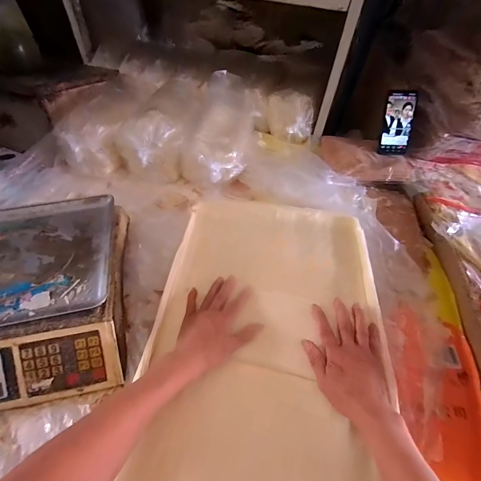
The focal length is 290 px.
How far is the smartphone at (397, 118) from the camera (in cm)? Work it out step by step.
Opposite edges: (404, 90), (391, 154)
Physical size parallel to the image plane ≈ 17.2 cm
Size in the image = √((404 - 391)² + (154 - 90)²) = 65 px
Depth = focal length · physical size / size in the image = 290 · 17.2 / 65 = 76.7 cm
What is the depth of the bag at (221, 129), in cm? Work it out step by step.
Opposite edges: (232, 75), (194, 184)
Physical size parallel to the image plane ≈ 29.4 cm
Size in the image = √((232 - 194)² + (184 - 75)²) = 115 px
Depth = focal length · physical size / size in the image = 290 · 29.4 / 115 = 74.1 cm
